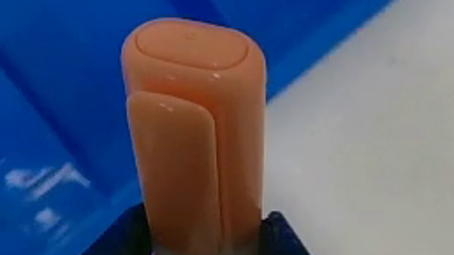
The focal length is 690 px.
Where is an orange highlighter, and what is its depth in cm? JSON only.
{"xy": [196, 123], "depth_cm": 11.5}
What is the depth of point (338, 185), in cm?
38.4
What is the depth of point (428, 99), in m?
0.40
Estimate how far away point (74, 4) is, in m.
0.31
